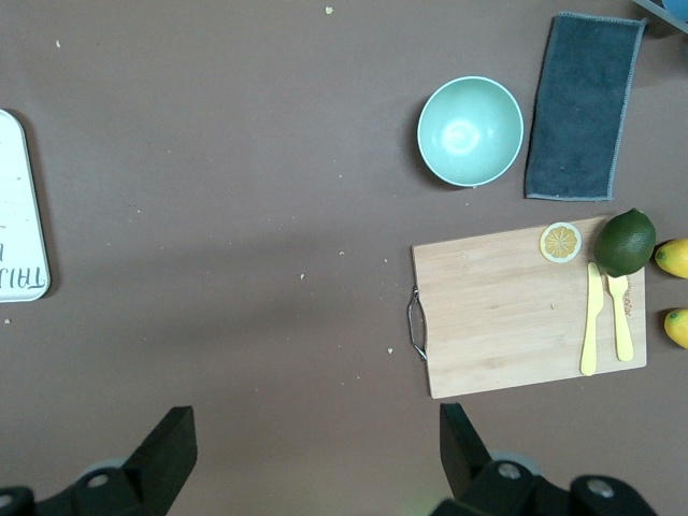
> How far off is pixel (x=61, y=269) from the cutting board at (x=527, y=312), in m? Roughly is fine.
0.68
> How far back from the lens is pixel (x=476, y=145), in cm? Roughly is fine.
55
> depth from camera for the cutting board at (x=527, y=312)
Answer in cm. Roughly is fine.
60
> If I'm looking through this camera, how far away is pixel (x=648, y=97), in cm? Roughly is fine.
56
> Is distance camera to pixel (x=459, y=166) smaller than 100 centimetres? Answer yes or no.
yes
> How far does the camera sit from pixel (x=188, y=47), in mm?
542
